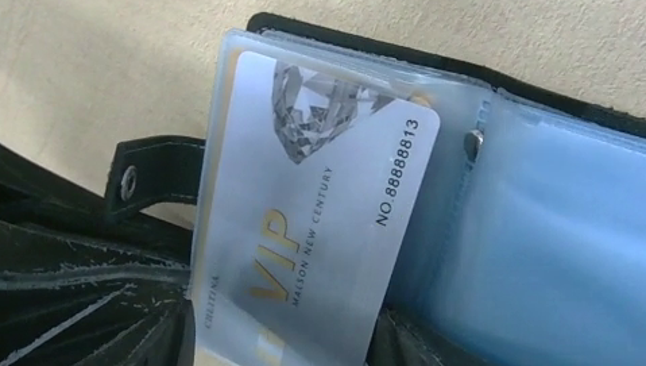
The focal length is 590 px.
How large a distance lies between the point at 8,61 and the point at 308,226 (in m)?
0.162

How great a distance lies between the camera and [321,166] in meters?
0.139

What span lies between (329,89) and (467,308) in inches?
2.28

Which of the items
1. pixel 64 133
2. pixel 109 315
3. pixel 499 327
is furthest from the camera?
pixel 64 133

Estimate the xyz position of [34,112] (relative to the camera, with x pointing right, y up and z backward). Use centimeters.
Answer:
(-11.6, 2.8, -22.8)

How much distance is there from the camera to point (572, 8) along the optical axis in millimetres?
129

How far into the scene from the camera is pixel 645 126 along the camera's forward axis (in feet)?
0.414

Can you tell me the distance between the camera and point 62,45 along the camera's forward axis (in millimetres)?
212

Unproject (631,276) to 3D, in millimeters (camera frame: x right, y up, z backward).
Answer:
(60, -18, -118)

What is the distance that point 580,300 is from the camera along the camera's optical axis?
12.2cm

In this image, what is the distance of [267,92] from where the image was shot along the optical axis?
0.143 m

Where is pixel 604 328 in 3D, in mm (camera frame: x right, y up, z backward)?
(57, -29, -121)

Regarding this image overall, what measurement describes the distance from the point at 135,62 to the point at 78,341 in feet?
0.308

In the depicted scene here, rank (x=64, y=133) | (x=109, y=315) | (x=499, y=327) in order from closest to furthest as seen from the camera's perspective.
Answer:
(x=499, y=327) < (x=109, y=315) < (x=64, y=133)

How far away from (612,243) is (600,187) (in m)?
0.012

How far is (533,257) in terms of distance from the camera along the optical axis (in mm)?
124

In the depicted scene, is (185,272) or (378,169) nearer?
(378,169)

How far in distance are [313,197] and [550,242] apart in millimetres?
53

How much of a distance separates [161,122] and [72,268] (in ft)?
0.253

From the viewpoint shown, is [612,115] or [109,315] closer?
[612,115]

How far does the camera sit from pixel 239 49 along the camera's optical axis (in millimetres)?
147

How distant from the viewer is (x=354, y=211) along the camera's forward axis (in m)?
0.137

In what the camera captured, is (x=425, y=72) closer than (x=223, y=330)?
Yes
